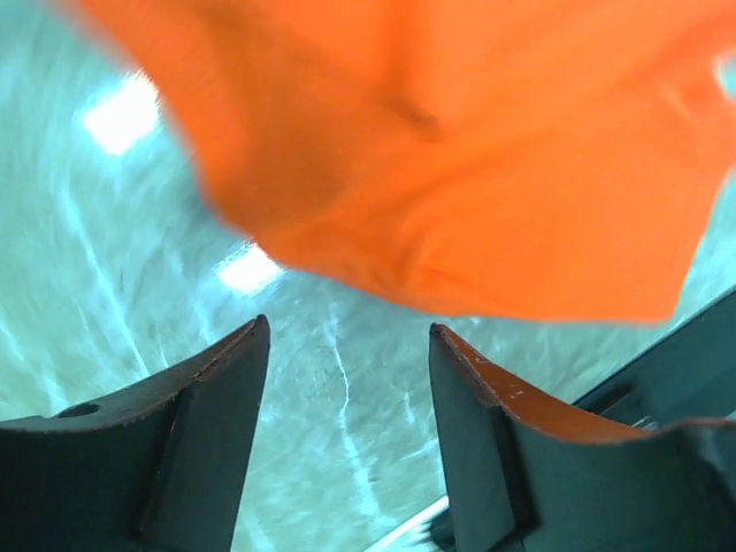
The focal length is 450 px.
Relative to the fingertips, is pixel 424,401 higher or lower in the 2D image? lower
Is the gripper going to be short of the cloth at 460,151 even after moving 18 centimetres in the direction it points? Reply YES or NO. NO
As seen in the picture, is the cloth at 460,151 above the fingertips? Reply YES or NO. YES
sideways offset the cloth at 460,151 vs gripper 55 millimetres right
